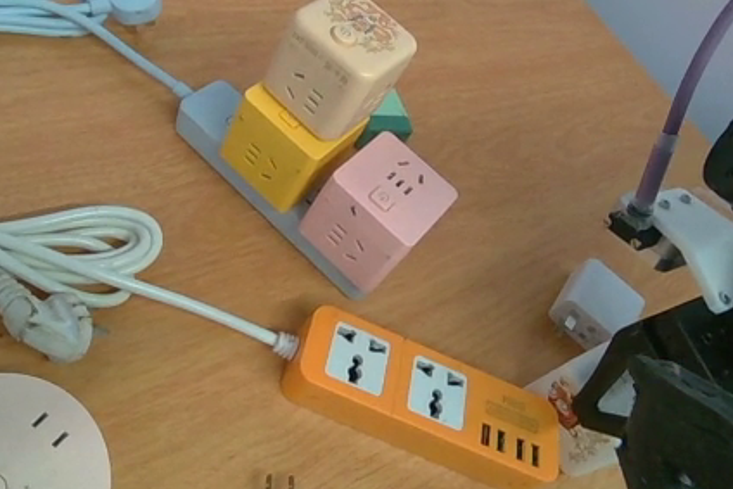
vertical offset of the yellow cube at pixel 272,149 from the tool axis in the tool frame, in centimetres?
down 9.5

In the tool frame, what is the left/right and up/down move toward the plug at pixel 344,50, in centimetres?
right 2.0, down 3.0

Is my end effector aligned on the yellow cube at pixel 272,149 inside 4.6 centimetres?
no

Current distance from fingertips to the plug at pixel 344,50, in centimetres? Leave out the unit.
26.6

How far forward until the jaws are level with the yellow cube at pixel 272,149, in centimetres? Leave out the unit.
28.4

